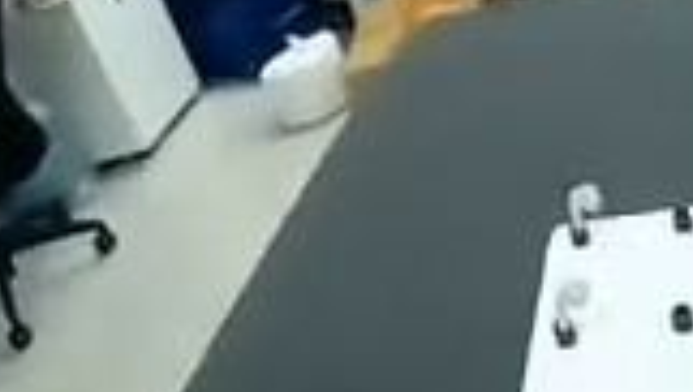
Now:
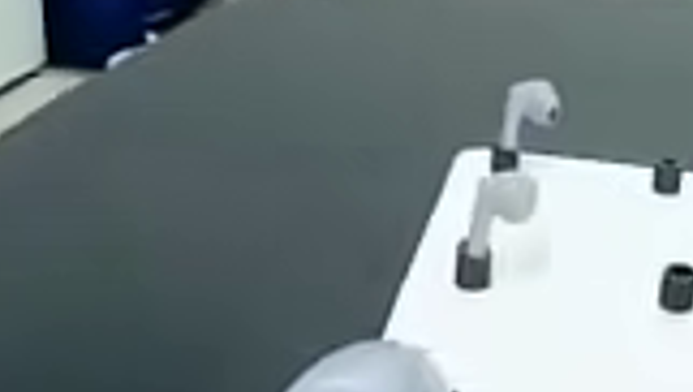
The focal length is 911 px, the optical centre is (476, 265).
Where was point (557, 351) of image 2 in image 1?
[613, 385]
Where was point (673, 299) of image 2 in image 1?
[680, 327]
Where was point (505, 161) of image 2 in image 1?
[580, 237]
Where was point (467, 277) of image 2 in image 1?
[563, 341]
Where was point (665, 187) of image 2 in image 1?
[682, 226]
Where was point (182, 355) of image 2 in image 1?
out of view
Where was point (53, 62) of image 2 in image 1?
[208, 85]
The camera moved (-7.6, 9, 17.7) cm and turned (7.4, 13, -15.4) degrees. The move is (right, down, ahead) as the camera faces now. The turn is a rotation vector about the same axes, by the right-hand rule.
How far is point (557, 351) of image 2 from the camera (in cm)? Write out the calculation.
Match in image 1: (613, 385)
Lens distortion: small
Corrected for the turn = (613, 385) rotated by (-7.4, -13, 15.4) degrees = (354, 511)
Shift in x = 354 - 557 = -203 px
Pixels from centre = 354 - 476 = -122 px
Depth = (focal length · move right - pixels from centre · move ahead) / shift = (911 · (-7.6) - (-122) · 17.7) / (-203) = (-6923.6 - (-2159.4)) / (-203) = -4764.2 / (-203) = 23.5 cm
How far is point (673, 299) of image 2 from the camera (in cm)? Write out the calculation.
Match in image 1: (680, 327)
Lens distortion: small
Corrected for the turn = (680, 327) rotated by (-7.4, -13, 15.4) degrees = (435, 468)
Shift in x = 435 - 673 = -238 px
Pixels from centre = 435 - 476 = -41 px
Depth = (focal length · move right - pixels from centre · move ahead) / shift = (911 · (-7.6) - (-41) · 17.7) / (-238) = (-6923.6 - (-725.7)) / (-238) = -6197.9 / (-238) = 26.0 cm
